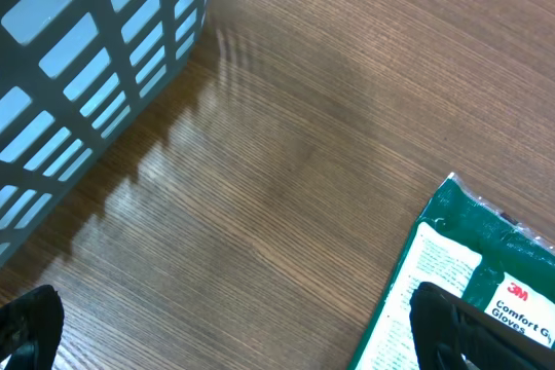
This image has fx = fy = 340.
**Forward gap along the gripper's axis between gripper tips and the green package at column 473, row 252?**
Approx. 137 mm

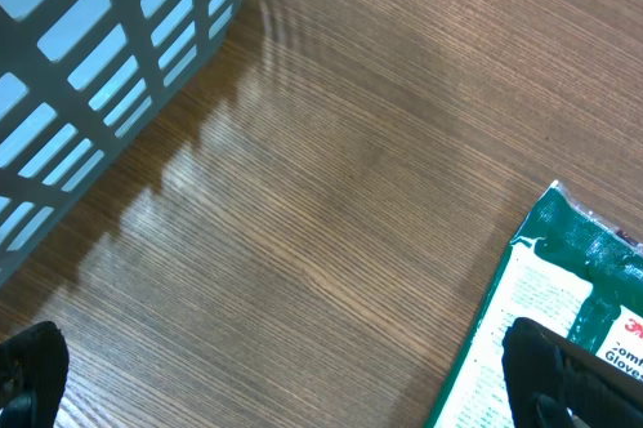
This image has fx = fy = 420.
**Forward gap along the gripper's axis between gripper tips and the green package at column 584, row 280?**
Approx. 137 mm

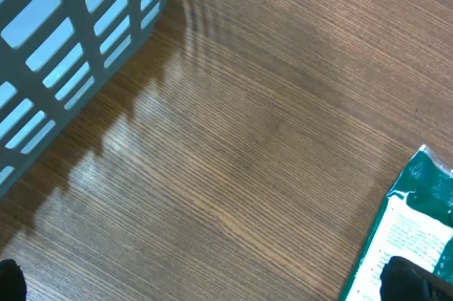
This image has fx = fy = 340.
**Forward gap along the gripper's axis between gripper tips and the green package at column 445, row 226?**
Approx. 137 mm

